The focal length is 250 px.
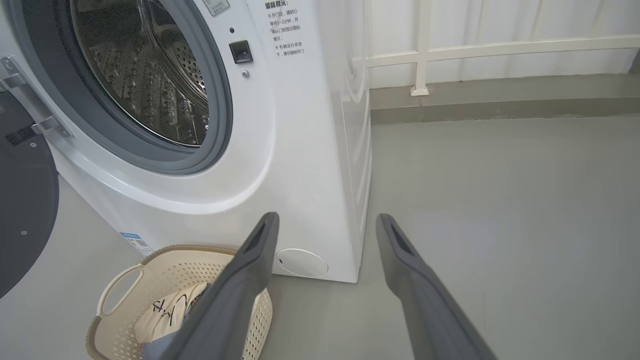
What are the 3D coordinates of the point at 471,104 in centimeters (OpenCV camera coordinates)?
(58.0, -27.6, 93.7)

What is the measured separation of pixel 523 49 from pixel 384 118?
1.769ft

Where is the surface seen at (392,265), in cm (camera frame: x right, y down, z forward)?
(2.5, 3.0, 8.6)

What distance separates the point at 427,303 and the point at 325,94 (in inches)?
9.07

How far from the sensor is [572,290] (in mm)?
424

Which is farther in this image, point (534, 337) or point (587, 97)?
point (587, 97)

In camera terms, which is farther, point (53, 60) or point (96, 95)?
point (96, 95)

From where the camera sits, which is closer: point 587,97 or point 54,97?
point 54,97

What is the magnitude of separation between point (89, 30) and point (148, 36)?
0.608 feet

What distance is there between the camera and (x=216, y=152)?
1.226ft

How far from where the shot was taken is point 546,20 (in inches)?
32.69

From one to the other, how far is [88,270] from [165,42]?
67.0cm

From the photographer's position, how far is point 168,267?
1.719 ft

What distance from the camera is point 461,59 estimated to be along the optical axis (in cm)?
103.6

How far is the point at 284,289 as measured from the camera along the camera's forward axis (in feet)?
1.754

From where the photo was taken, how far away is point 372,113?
1.036 m

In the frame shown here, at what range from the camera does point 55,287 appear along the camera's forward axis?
2.166ft

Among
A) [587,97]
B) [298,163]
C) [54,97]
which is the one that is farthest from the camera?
[587,97]

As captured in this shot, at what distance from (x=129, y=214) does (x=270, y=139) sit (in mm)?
411

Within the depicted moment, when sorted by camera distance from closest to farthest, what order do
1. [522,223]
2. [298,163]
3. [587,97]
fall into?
[298,163], [522,223], [587,97]

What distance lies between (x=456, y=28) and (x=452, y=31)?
15 mm

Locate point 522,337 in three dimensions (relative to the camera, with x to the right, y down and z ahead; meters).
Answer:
(0.332, 0.262, 0.387)

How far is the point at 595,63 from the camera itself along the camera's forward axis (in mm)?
922
